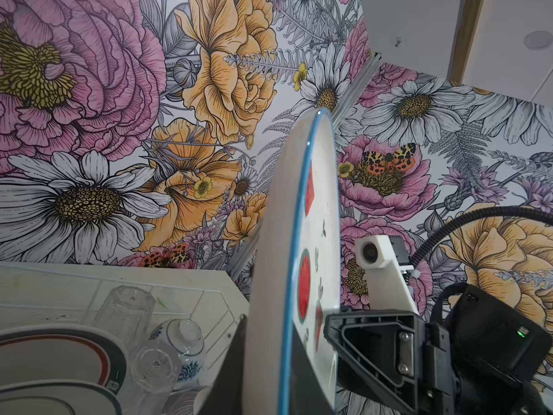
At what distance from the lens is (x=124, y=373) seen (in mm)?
259

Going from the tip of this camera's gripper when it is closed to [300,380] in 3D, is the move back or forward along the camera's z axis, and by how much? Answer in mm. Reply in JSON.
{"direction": "back", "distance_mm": 30}

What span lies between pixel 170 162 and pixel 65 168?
188 mm

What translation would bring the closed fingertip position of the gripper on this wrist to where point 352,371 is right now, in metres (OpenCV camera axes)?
(0.074, 0.091, 0.124)

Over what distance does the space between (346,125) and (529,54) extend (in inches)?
68.14

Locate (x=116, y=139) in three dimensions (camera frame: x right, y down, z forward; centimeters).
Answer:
(-30.8, -12.2, 43.1)

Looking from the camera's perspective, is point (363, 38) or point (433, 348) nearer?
point (433, 348)

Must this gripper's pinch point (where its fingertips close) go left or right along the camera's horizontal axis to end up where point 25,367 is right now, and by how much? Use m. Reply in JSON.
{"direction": "left", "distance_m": 0.208}

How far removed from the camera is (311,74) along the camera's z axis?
704 mm

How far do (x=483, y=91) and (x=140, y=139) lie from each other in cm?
93.3

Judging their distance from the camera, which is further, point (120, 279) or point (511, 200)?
point (511, 200)

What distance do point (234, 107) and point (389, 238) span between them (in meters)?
0.477

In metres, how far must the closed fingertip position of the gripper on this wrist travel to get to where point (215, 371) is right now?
0.501

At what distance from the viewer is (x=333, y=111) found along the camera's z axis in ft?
2.876

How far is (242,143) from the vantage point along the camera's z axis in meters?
0.656

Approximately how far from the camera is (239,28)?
0.489m

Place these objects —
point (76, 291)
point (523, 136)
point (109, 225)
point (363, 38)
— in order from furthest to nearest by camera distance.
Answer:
1. point (363, 38)
2. point (523, 136)
3. point (109, 225)
4. point (76, 291)

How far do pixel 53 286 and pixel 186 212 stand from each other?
304mm

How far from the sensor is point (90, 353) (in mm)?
225

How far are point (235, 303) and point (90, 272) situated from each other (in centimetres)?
40.8

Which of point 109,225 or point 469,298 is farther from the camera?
point 109,225

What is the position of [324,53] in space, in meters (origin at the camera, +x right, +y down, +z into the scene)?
(0.142, -0.437, 0.696)

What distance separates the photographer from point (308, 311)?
165 mm

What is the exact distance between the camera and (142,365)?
286mm

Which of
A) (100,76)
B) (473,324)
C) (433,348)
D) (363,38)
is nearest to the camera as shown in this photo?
(433,348)

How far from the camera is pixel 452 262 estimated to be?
0.652 metres

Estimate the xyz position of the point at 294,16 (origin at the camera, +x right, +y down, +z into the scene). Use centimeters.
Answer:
(4.3, -44.3, 56.5)
